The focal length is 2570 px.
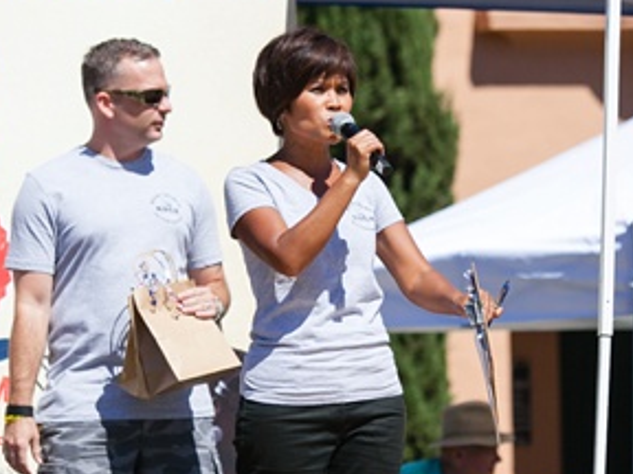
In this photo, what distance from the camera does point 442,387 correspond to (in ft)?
52.5

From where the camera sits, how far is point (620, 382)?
19511 millimetres

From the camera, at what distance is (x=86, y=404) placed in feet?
20.4

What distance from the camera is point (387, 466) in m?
5.68

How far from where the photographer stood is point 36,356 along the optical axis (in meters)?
6.21

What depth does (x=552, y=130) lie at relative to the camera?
17.2 m

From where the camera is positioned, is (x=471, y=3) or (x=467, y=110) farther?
(x=467, y=110)

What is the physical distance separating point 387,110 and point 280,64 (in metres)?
10.5

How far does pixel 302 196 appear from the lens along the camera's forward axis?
5713 mm

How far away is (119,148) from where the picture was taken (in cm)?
635

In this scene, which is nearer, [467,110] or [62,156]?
[62,156]

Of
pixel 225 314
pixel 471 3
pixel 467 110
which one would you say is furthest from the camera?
pixel 467 110

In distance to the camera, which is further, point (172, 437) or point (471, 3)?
point (471, 3)

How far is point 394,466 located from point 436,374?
1031 centimetres

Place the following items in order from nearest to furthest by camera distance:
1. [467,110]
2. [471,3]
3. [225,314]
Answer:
[225,314] < [471,3] < [467,110]

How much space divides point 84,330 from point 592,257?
362 centimetres

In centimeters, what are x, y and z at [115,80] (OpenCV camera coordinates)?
(-49, -38, 624)

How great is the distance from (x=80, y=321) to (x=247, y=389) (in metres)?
0.75

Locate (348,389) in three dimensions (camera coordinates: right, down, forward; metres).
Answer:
(0.07, 0.33, 5.61)

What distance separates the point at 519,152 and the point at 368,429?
11488 millimetres

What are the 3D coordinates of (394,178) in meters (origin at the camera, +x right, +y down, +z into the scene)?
(0.49, -0.37, 16.28)

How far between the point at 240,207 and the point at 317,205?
0.65ft

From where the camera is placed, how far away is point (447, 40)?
1686cm
